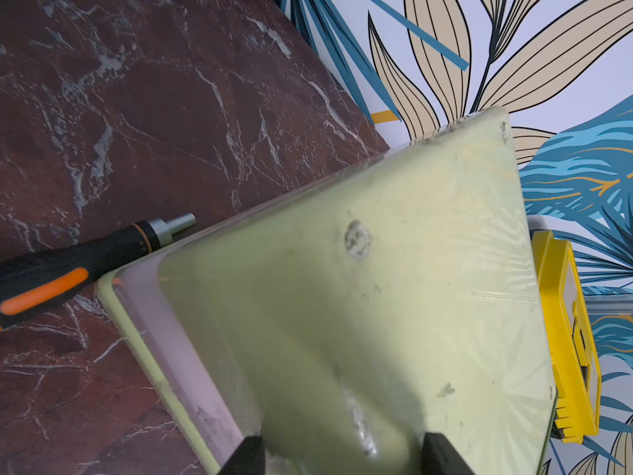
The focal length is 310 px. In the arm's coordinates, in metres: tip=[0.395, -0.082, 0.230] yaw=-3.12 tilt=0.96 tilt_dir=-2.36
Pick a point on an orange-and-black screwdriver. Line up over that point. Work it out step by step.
Orange-and-black screwdriver: pixel (48, 284)
Spot straight below the gripper: (342, 446)
Offset right in the image ≈ -0.063 m
Offset up in the image ≈ 0.056 m
Image right, in the arm's axes = (cos(yaw), sin(yaw)) = (cos(-3.12), sin(-3.12)) = (-1.000, -0.022)
Image up, in the arm's axes = (-sin(yaw), cos(yaw)) = (0.022, -1.000)
Move = offset right × image right + offset up × image up = -0.063 × (-1.000, -0.022) + 0.056 × (0.022, -1.000) = (0.064, -0.055) m
Goal = tip + move = (0.395, -0.082) + (0.064, -0.055) = (0.459, -0.137) m
Length of the move = √(0.064² + (-0.055)²) = 0.084 m
Already lined up (within 0.02 m)? 0.084 ≥ 0.02, so no
